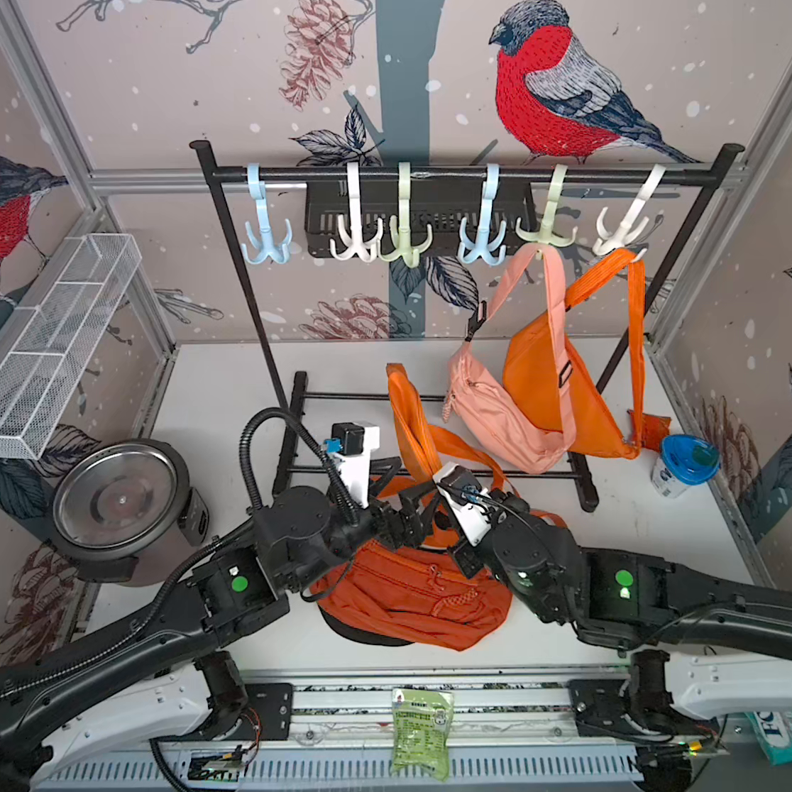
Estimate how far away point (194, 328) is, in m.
1.25
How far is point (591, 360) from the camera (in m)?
0.91
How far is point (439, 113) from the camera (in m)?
0.90
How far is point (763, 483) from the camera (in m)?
0.92
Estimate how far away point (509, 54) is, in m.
0.83
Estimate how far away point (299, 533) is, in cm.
47.7
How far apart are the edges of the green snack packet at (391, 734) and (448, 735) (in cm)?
8.0
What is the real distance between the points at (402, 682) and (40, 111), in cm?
106.8
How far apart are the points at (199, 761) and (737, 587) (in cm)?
71.7
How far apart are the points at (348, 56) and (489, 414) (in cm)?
64.2
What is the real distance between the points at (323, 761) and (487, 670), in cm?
27.0
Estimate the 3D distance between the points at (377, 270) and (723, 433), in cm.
78.2
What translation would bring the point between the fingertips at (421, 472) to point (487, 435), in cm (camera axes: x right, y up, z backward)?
14.1, 1.8, -29.1
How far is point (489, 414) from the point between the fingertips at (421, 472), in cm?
32.6
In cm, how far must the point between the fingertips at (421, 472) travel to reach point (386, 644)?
32.9
